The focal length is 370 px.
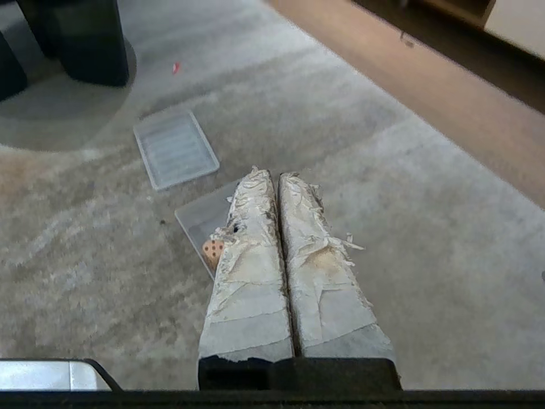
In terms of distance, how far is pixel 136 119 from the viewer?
3.632 feet

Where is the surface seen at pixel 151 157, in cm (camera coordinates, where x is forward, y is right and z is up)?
(100.7, -34.3, 13.3)

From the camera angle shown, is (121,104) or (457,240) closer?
(457,240)

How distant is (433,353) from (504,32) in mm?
1028

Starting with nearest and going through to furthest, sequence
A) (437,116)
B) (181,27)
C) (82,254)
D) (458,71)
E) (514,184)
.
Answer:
(82,254) → (514,184) → (437,116) → (458,71) → (181,27)

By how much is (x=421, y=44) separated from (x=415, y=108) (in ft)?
1.283

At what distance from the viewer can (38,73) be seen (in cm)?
126.3

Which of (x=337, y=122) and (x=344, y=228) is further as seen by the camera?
(x=337, y=122)

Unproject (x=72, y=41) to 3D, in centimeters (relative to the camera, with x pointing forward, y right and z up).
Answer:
(108.1, -62.0, 50.3)

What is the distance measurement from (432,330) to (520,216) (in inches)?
15.53

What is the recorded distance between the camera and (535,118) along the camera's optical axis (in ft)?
3.739

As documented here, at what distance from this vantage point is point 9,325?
0.711 m

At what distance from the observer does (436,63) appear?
1317mm

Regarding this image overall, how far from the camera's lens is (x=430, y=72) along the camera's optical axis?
128.3 cm

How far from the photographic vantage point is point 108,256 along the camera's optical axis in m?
0.813

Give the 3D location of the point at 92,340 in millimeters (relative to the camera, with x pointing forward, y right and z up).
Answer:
(699, -359, -272)

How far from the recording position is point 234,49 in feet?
4.451

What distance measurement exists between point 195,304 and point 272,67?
88.1 centimetres

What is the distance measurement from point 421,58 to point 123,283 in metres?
1.230

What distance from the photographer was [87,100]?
3.819 ft

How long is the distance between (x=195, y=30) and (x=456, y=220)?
1.181 metres

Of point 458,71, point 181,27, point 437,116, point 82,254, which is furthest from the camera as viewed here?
point 181,27

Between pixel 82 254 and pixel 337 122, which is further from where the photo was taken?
pixel 337 122
